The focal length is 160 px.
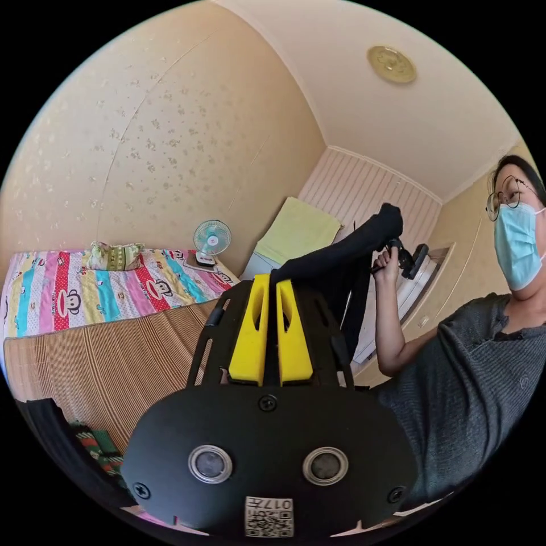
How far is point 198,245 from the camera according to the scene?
1588mm

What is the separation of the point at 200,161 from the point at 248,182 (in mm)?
739

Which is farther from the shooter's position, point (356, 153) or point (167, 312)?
point (356, 153)

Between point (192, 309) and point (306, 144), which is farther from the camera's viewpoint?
point (306, 144)

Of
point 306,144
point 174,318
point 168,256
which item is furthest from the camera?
point 306,144

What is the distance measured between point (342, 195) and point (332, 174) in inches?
17.58

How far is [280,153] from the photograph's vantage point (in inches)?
71.86

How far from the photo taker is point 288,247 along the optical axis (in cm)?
255.1

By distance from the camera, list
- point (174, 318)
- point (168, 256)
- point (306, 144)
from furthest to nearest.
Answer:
point (306, 144), point (168, 256), point (174, 318)

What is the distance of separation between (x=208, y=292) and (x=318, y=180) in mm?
2623

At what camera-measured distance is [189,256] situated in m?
1.664

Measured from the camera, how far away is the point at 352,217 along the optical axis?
235.1cm

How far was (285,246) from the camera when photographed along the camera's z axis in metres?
2.566

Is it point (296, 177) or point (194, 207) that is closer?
point (194, 207)

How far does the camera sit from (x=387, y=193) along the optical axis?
6.645ft

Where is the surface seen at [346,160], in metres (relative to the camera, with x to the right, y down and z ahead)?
(1.250, -2.102, 2.238)

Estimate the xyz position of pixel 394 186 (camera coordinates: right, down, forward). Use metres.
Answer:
(1.943, -1.491, 1.938)

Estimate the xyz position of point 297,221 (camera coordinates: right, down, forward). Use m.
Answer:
(0.340, -0.912, 2.490)

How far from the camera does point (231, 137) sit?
4.030ft

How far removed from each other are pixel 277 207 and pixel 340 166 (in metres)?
1.396

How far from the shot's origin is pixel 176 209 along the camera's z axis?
53.05 inches

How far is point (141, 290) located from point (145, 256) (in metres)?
0.469

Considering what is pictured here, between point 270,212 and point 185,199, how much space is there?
4.780 feet
